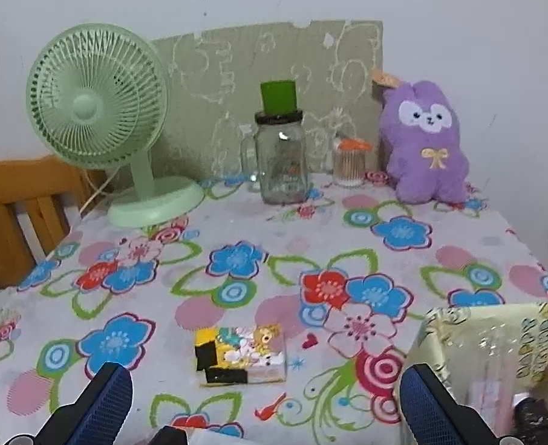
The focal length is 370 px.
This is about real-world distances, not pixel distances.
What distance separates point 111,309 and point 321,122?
473 millimetres

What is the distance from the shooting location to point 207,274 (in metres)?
0.427

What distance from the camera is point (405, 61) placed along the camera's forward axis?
0.588m

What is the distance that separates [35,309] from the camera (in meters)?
0.390

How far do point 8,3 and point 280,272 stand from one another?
2.611 feet

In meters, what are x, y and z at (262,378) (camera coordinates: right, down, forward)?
(-0.009, 0.123, 0.278)

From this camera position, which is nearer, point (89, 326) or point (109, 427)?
point (109, 427)

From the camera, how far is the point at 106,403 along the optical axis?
8.7 centimetres

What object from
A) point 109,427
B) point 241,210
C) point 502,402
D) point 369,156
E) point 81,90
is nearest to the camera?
point 109,427

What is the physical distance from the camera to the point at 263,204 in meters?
0.586

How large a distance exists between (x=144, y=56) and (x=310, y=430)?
1.488 ft

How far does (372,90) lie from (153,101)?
0.376 m

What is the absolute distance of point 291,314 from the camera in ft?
1.160

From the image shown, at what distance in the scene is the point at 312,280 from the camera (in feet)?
1.311

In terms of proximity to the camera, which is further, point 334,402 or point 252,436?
point 334,402

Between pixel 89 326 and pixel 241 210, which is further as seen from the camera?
pixel 241 210

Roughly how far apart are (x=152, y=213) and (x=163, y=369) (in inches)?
12.46

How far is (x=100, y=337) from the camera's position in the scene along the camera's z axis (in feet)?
1.124

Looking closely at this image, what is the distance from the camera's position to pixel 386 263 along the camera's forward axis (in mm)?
416

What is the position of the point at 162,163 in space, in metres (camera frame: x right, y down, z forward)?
(-0.219, -0.120, 0.711)

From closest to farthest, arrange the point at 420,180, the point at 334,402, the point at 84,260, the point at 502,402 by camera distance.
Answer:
the point at 502,402 → the point at 334,402 → the point at 84,260 → the point at 420,180

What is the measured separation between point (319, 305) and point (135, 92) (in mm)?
344

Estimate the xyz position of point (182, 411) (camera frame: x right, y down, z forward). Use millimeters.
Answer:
(-73, 148, 261)
